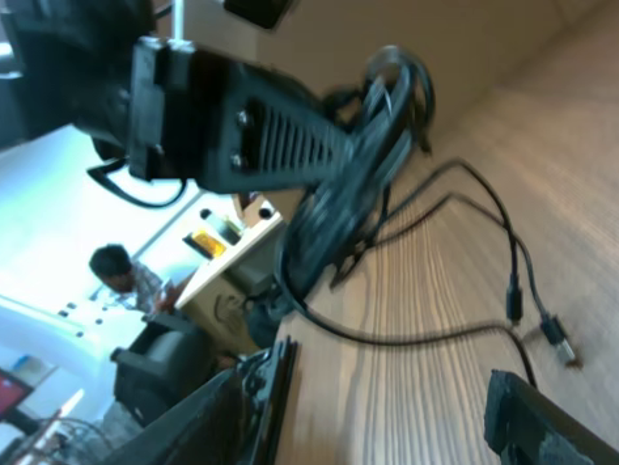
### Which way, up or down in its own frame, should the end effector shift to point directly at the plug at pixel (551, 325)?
down

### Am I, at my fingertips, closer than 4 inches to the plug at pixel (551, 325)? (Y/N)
N

